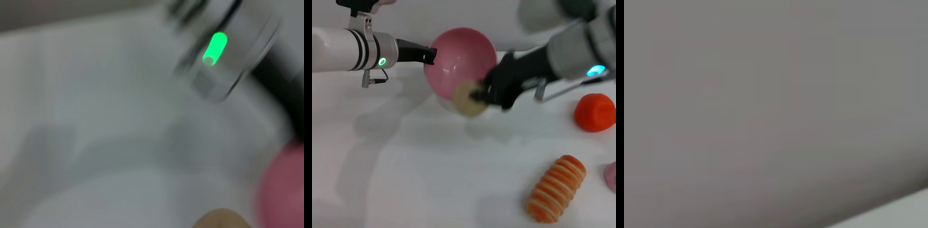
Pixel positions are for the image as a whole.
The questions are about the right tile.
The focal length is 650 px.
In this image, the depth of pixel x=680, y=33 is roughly 288 millimetres.
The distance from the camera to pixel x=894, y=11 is 359 millimetres.
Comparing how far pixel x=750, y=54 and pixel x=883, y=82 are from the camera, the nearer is pixel x=750, y=54.
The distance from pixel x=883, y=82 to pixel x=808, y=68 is 63 millimetres.
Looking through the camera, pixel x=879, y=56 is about 375 millimetres away.
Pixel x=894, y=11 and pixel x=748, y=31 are 92 millimetres apart.
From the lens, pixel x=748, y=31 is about 310 millimetres away.
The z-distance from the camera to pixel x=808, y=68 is 349 millimetres.
